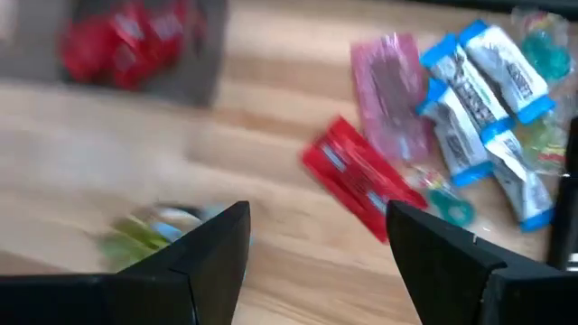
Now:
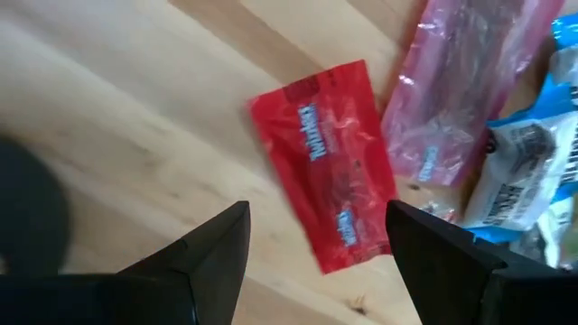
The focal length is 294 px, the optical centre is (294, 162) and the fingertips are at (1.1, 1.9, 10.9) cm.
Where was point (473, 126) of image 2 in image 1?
[416, 118]
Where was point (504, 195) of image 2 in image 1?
[452, 144]
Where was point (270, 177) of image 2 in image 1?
[324, 191]
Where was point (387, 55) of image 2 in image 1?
[353, 109]
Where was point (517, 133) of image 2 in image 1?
[432, 110]
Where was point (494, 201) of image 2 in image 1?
[451, 149]
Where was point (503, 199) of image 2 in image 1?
[454, 146]
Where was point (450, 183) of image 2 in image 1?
[427, 154]
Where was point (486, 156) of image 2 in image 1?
[434, 130]
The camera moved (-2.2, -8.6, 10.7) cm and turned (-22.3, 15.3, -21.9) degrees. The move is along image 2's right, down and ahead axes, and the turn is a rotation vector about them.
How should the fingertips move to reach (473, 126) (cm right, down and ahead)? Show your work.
In image 1: (416, 118)
Lens distortion: small
With the camera's turn undone = (416, 118) rotated by (22.3, -15.3, 21.9) degrees = (370, 37)
Shift in x = 370 - 473 = -103 px
Pixels from centre = 370 - 294 = 76 px
Depth = (focal length * move right - pixels from centre * move ahead) / shift = (294 * (-2.2) - 76 * 10.7) / (-103) = (-646.8 - 813.2) / (-103) = -1460 / (-103) = 14.2 cm
Right of the camera = (x - centre x) * depth / focal length = (473 - 294) * 14.2 / 294 = 8.6 cm
Down from the camera = (y - centre y) * depth / focal length = (126 - 162) * 14.2 / 294 = -1.7 cm
From the fingertips = (right, down, depth) - fingertips = (8.6, -1.7, 14.2) - (1.1, 1.9, 10.9) = (7.5, -3.6, 3.3) cm
Between the fingers? no
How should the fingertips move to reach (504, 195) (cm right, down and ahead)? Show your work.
In image 1: (452, 144)
Lens distortion: small
With the camera's turn undone = (452, 144) rotated by (22.3, -15.3, 21.9) degrees = (386, 77)
Shift in x = 386 - 504 = -118 px
Pixels from centre = 386 - 294 = 92 px
Depth = (focal length * move right - pixels from centre * move ahead) / shift = (294 * (-2.2) - 92 * 10.7) / (-118) = (-646.8 - 984.4) / (-118) = -1631.2 / (-118) = 13.8 cm
Right of the camera ≈ 10.0 cm
Down from the camera ≈ 1.6 cm
From the fingertips = (right, down, depth) - fingertips = (10.0, 1.6, 13.8) - (1.1, 1.9, 10.9) = (8.9, -0.3, 2.9) cm
Between the fingers? no
